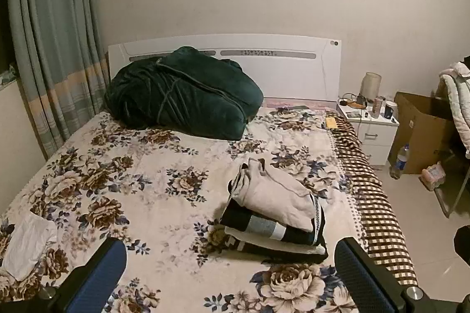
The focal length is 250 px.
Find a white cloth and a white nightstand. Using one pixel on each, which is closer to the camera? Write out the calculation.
White cloth: at (267, 190), depth ≈ 74.2 cm
White nightstand: at (375, 132), depth ≈ 178.5 cm
Comparison: 74.2 < 178.5
Closer: white cloth
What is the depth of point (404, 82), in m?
1.843
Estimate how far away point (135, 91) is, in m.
1.493
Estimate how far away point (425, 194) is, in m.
1.677
